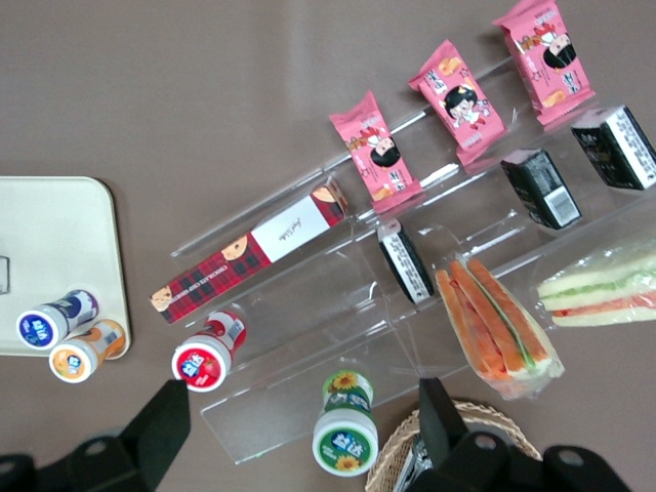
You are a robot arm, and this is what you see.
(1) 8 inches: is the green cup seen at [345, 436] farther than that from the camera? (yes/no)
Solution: Yes.
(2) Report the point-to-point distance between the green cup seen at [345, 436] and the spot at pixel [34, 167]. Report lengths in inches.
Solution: The 3D distance between the green cup seen at [345, 436] and the spot at pixel [34, 167] comes to 21.0 inches.
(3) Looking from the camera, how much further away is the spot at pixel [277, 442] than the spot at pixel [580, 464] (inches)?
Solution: From the camera, the spot at pixel [277, 442] is more distant than the spot at pixel [580, 464] by 15.7 inches.
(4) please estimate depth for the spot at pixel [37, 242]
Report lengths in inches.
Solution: The z-distance from the camera to the spot at pixel [37, 242] is 21.8 inches.
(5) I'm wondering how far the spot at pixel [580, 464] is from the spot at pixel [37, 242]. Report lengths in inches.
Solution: Measured in 3D, the distance from the spot at pixel [37, 242] to the spot at pixel [580, 464] is 26.3 inches.
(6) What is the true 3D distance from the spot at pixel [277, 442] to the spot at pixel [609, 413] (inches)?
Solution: Straight-line distance, the spot at pixel [277, 442] to the spot at pixel [609, 413]: 18.3 inches.
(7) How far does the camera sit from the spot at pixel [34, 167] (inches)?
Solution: From the viewpoint of this photo, the spot at pixel [34, 167] is 20.9 inches away.
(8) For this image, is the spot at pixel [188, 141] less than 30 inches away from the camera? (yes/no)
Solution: Yes.
